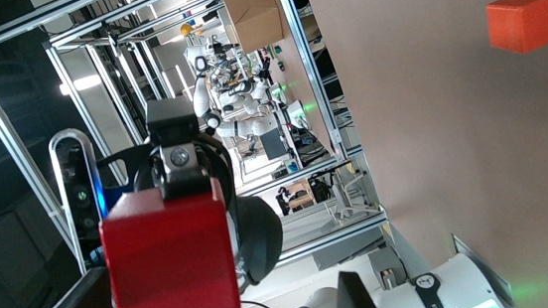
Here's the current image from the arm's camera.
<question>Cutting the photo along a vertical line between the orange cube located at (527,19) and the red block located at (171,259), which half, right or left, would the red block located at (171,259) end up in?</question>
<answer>left</answer>
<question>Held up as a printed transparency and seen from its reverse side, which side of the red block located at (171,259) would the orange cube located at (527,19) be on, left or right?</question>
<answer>left</answer>
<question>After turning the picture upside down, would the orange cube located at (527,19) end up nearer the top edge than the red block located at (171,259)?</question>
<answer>no</answer>
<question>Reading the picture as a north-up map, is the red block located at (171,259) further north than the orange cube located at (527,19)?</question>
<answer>no</answer>
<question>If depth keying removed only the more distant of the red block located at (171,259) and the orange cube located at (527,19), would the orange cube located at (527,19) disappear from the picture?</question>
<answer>yes</answer>
